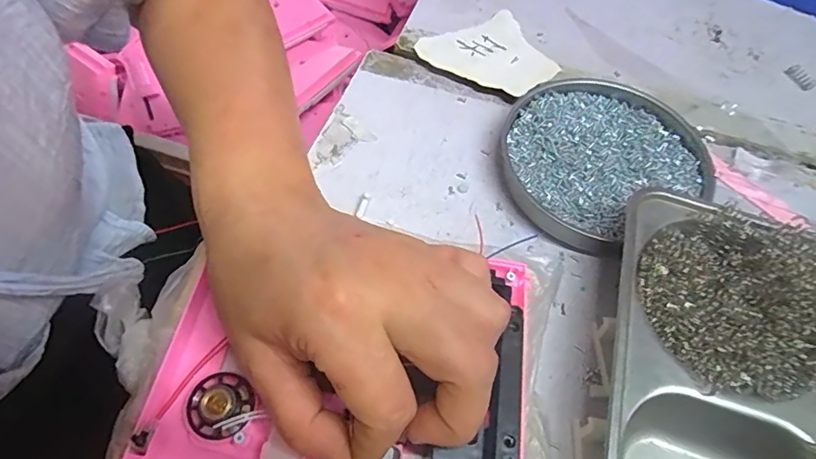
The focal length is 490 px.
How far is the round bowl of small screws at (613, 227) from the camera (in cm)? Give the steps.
Endpoints: (502, 167), (713, 167)
Real span ≈ 14.6 cm
Apparent span = 713 - 502 = 211 px
Depth = focal length · real span / apparent span = 490 · 14.6 / 211 = 33.9 cm
